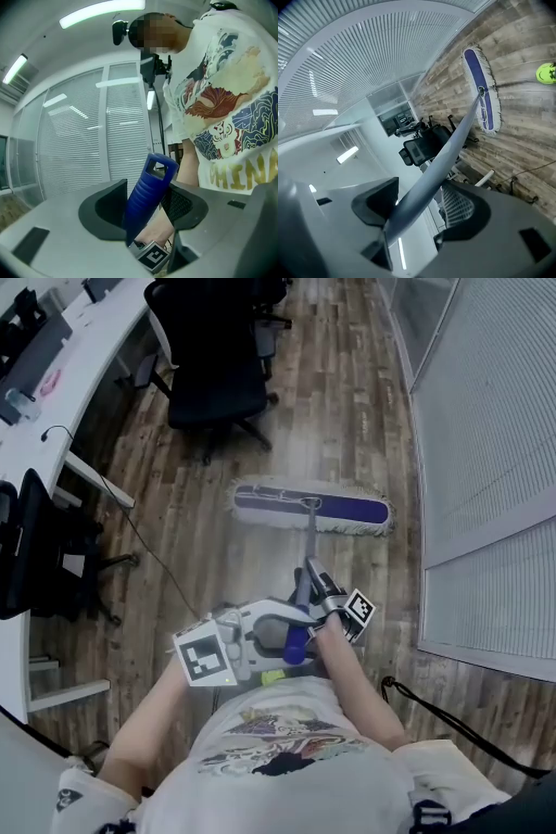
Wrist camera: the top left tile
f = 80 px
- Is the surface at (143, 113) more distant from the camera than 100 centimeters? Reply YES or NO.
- NO
